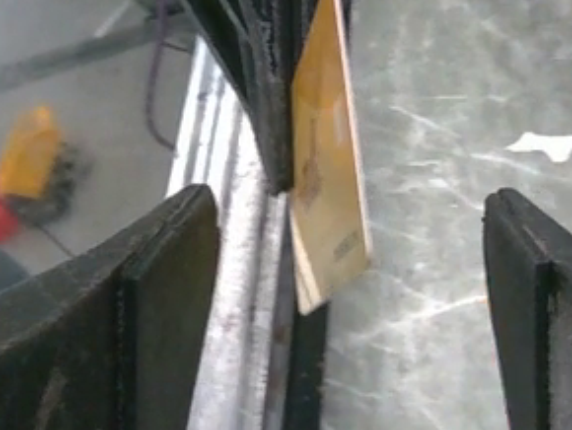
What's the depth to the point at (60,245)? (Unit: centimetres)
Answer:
Somewhere near 56.1 cm.
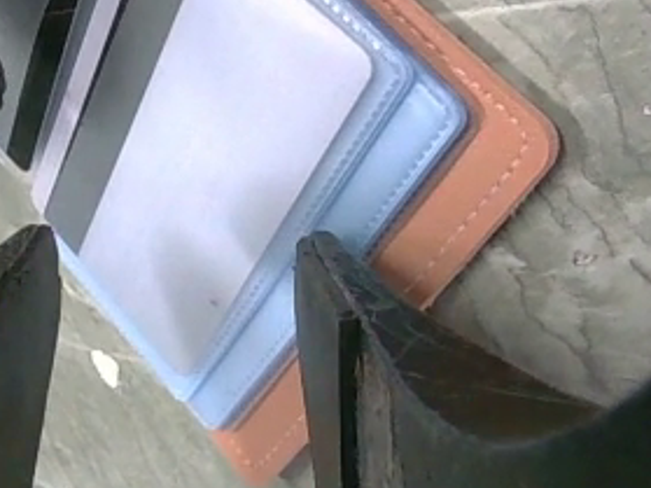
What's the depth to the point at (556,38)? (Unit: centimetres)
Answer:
Somewhere near 12.7 cm.
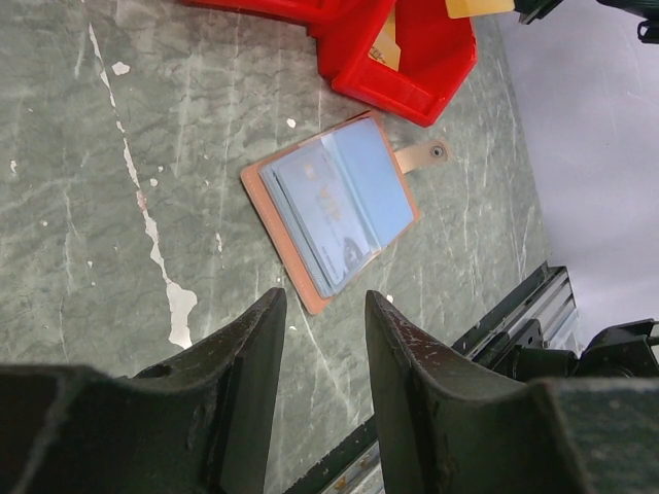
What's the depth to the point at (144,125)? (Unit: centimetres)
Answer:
Somewhere near 21.1 cm.
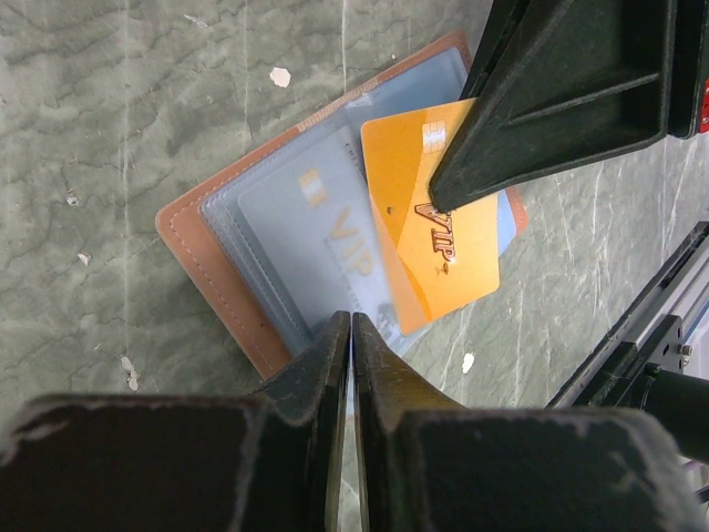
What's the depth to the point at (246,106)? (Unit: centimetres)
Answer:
Somewhere near 14.0 cm.
